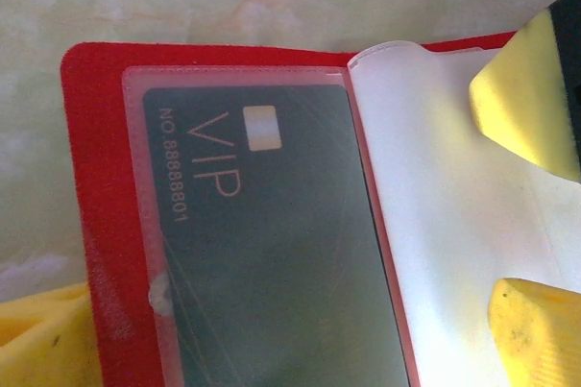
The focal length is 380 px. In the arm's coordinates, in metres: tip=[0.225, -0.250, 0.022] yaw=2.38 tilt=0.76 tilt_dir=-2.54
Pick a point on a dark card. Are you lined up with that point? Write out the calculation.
Dark card: pixel (280, 293)
Where the gripper would land if lowered straight down: (311, 274)
Error right in the image ≈ -0.008 m
Error up in the image ≈ -0.003 m
Image right, in the arm's axes = (cos(yaw), sin(yaw)) = (cos(2.38), sin(2.38)) = (-0.724, 0.690)
Image up, in the arm's axes = (-sin(yaw), cos(yaw)) = (-0.690, -0.724)
Move = error right × image right + error up × image up = -0.008 × (-0.724, 0.690) + (-0.003) × (-0.690, -0.724) = (0.008, -0.003) m
Target = tip + move = (0.225, -0.250) + (0.008, -0.003) = (0.233, -0.253) m
Distance to move = √(0.008² + (-0.003)²) = 0.009 m
Lined up (within 0.02 m)? 0.009 < 0.02, so yes
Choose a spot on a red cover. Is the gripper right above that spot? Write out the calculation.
Red cover: pixel (92, 65)
Where the gripper would land if lowered straight down: (311, 274)
Error right in the image ≈ -0.052 m
Error up in the image ≈ 0.044 m
Image right, in the arm's axes = (cos(yaw), sin(yaw)) = (cos(2.38), sin(2.38)) = (-0.724, 0.690)
Image up, in the arm's axes = (-sin(yaw), cos(yaw)) = (-0.690, -0.724)
Move = error right × image right + error up × image up = -0.052 × (-0.724, 0.690) + 0.044 × (-0.690, -0.724) = (0.007, -0.068) m
Target = tip + move = (0.225, -0.250) + (0.007, -0.068) = (0.232, -0.318) m
Distance to move = √(0.007² + (-0.068)²) = 0.068 m
Lined up (within 0.02 m)? 0.068 ≥ 0.02, so no
